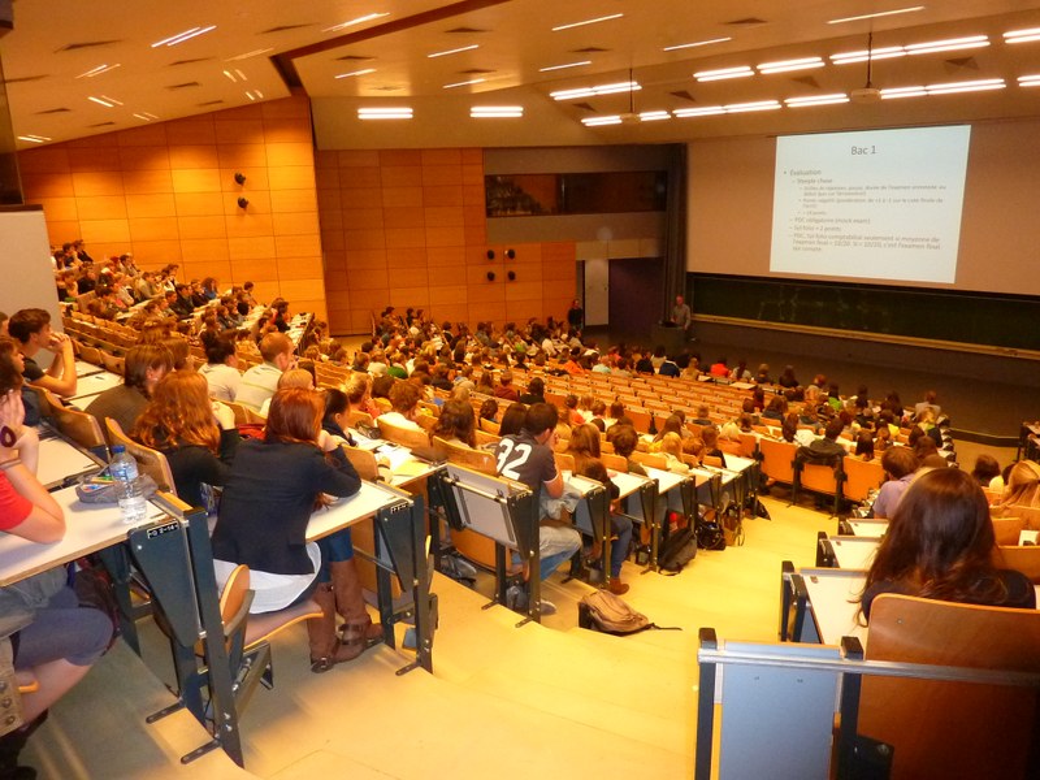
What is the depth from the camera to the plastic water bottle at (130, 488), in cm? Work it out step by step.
Edge pixels: (116, 444), (138, 523)
Actual span across the line of sight ≈ 30.2 cm
Apparent span = √((138 - 116)² + (523 - 444)²) = 82 px
Focal length ≈ 750 px
Depth = focal length · actual span / apparent span = 750 · 30.2 / 82 = 276.2 cm
